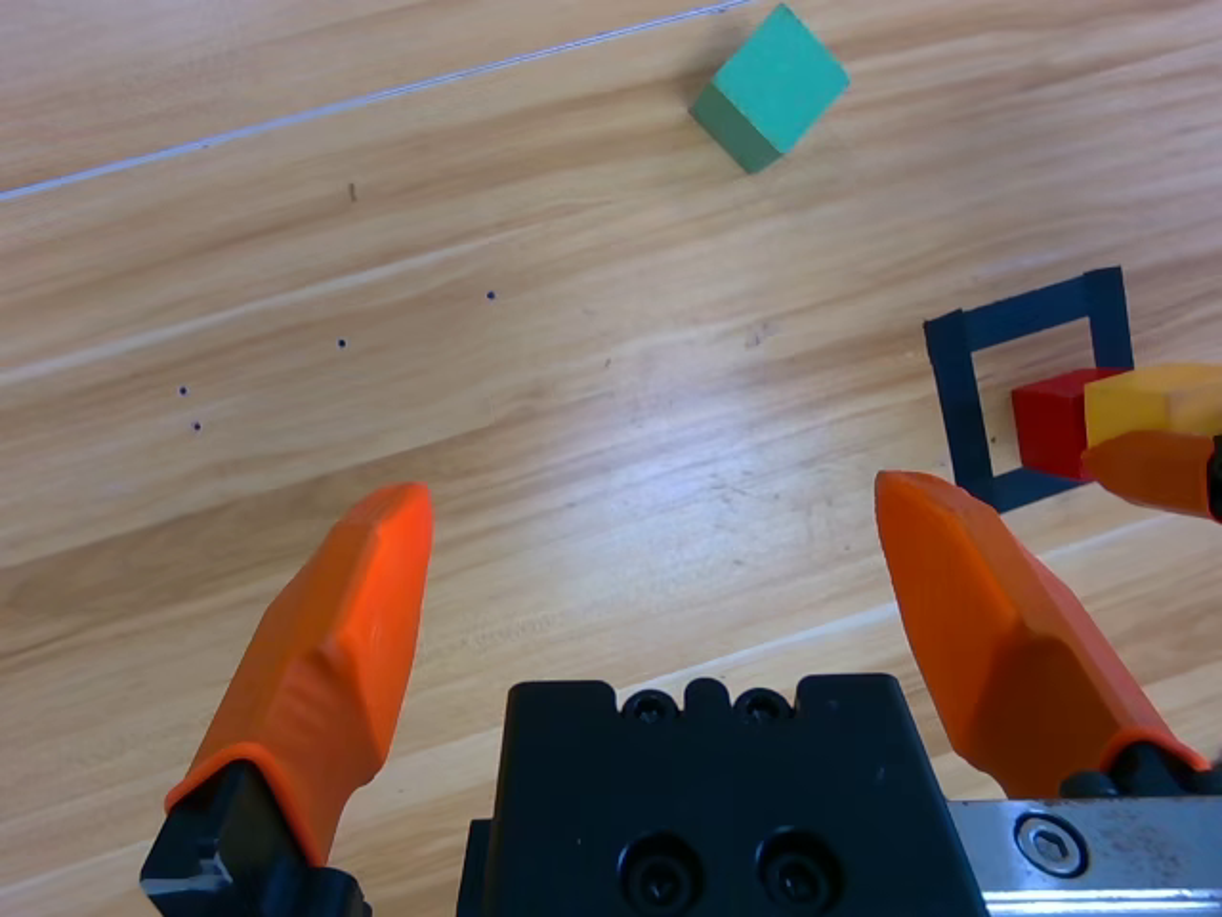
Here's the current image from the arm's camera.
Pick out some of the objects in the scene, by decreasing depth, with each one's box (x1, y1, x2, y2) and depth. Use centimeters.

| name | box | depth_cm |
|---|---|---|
| red cube | [1012, 369, 1125, 481] | 33.8 |
| green cube | [691, 6, 850, 172] | 28.5 |

